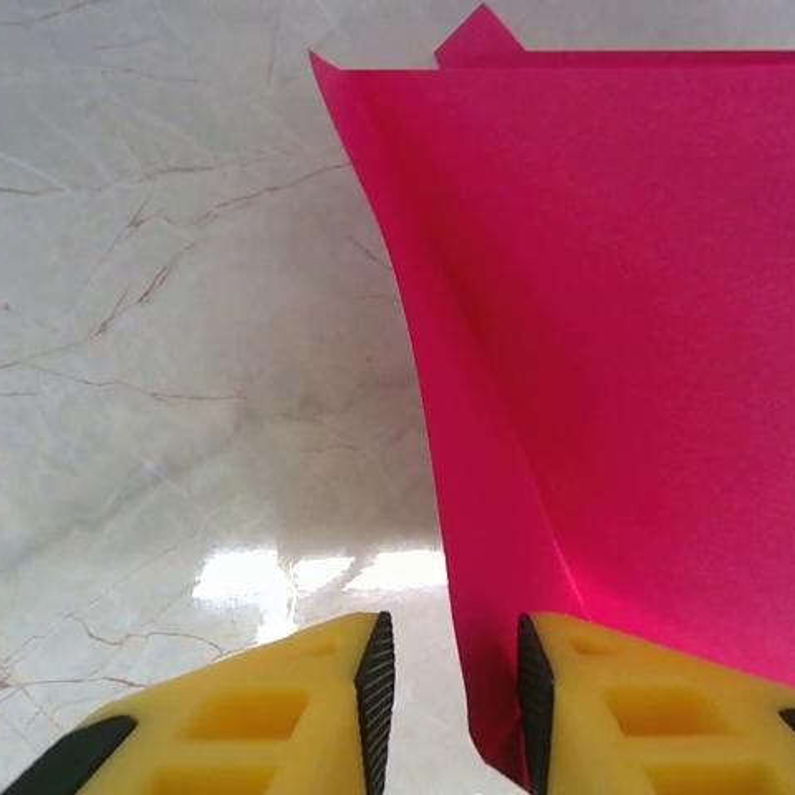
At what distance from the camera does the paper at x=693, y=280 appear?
116 millimeters
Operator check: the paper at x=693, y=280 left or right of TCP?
right
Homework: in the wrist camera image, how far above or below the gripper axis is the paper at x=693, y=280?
up by 40 millimeters
